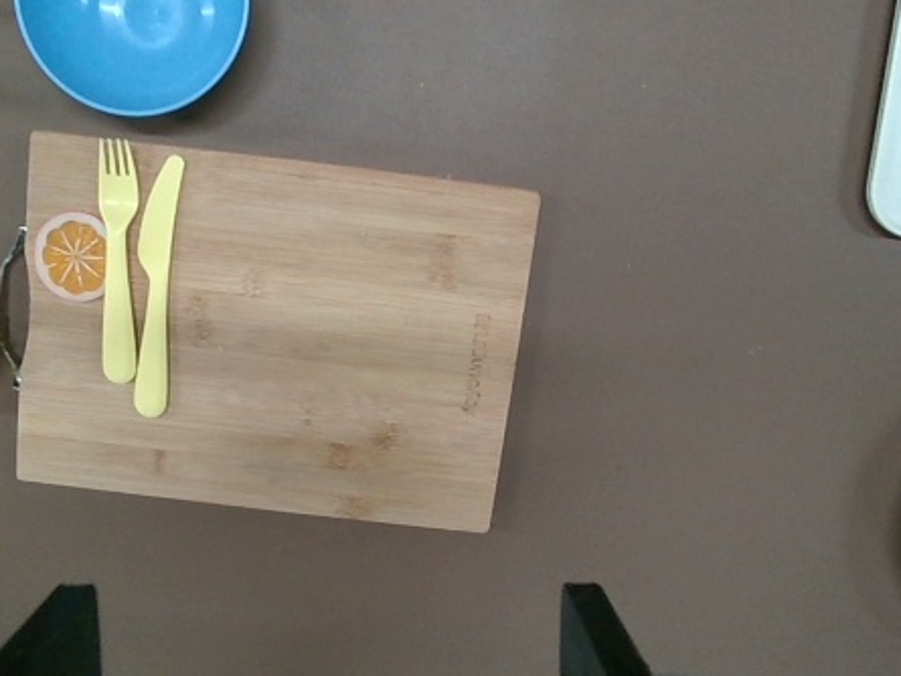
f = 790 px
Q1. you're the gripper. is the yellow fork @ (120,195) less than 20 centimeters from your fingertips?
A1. nope

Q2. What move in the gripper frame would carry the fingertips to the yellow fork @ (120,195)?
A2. 15.6 centimeters to the left / 10.2 centimeters up / 34.4 centimeters forward

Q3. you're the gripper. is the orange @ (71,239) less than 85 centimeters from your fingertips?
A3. yep

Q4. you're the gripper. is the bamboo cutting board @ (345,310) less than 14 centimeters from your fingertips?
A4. nope

